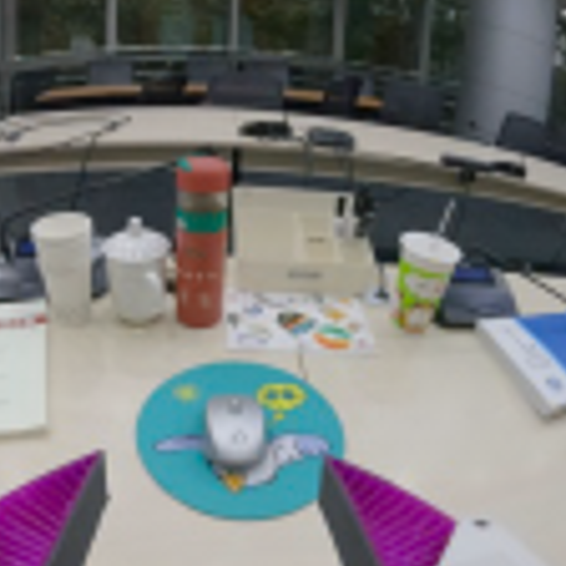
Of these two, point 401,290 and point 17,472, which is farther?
point 401,290

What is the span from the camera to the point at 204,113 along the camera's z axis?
2259 mm

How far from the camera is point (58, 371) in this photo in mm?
479

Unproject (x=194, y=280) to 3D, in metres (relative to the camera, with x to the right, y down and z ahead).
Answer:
(-0.112, -0.004, 0.559)

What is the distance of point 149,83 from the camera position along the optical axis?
2622 mm

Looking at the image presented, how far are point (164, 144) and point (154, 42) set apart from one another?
3.760 m

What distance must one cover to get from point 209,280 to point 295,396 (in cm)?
18.4

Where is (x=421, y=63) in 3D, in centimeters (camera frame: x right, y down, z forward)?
(198.4, -294.7, 526.0)

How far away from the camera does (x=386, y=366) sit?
0.577 metres

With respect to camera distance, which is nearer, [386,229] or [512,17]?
[386,229]

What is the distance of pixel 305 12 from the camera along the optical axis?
4676mm

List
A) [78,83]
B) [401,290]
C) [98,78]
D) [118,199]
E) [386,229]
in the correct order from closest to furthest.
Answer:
[401,290] < [118,199] < [386,229] < [98,78] < [78,83]

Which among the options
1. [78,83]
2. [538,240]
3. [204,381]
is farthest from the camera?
[78,83]

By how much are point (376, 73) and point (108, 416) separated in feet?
18.975

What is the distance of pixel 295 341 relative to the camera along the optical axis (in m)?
0.601

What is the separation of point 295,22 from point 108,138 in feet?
13.565

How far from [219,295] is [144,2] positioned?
198.00 inches

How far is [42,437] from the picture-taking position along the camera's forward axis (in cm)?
39.0

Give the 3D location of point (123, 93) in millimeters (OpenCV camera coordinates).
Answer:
(-1231, -1550, 3174)

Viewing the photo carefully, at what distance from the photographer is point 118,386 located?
18.73 inches

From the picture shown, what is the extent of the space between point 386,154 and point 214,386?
1.517m

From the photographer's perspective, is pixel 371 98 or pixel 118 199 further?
pixel 371 98

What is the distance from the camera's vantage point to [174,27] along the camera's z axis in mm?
4414
